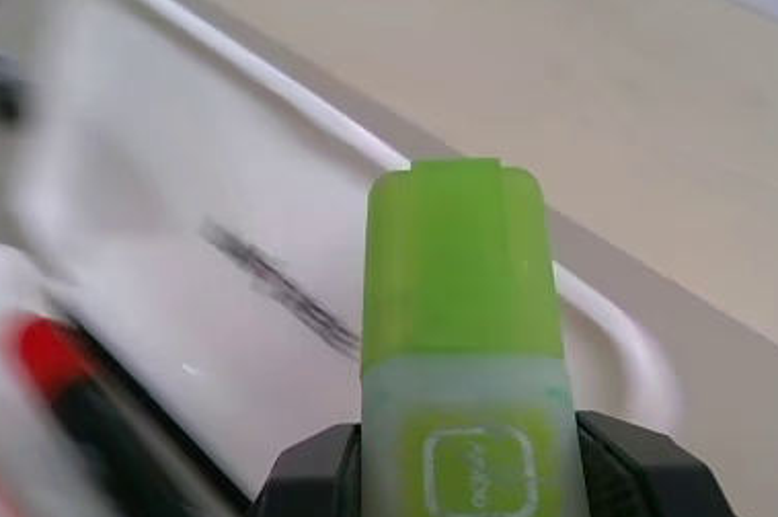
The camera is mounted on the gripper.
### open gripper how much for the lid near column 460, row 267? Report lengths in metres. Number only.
0.023

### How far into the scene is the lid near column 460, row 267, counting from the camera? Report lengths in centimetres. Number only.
10.1

